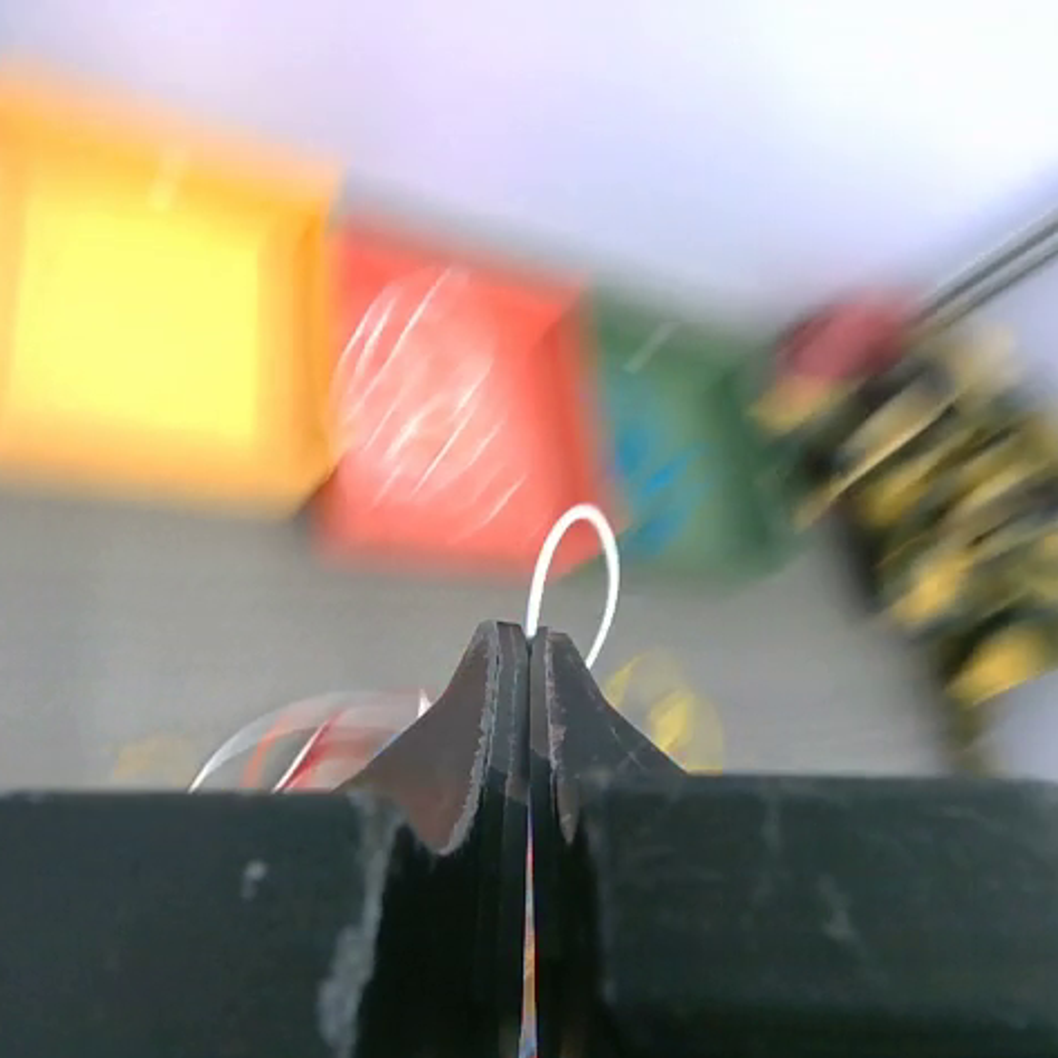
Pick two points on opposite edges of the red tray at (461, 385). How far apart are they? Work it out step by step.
Physical size: about 21.5 cm
Edges: (456, 562), (479, 261)
Apparent size = sqrt((479 - 456)^2 + (562 - 261)^2) = 302 px
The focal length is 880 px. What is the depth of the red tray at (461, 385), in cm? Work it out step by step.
Depth = focal length * physical size / apparent size = 880 * 21.5 / 302 = 62.6 cm
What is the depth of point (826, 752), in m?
0.711
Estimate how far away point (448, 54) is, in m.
0.543
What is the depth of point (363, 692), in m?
0.508
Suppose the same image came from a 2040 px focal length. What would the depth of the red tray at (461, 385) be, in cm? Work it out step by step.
Depth = focal length * physical size / apparent size = 2040 * 21.5 / 302 = 145.2 cm
